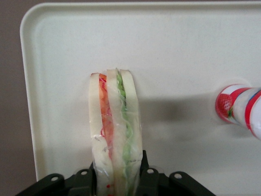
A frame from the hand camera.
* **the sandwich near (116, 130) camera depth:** 127 mm.
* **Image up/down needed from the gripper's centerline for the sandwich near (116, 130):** Up.
